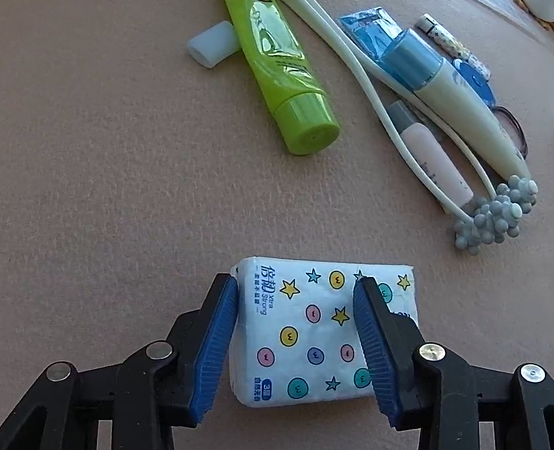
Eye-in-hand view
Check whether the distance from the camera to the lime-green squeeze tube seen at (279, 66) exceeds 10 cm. Yes.
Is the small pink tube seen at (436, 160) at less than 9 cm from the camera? No.
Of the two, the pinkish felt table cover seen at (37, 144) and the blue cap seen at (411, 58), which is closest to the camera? The pinkish felt table cover.
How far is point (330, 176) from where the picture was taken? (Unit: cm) 17.4 cm.
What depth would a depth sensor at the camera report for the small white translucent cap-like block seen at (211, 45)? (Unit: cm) 16.8 cm.
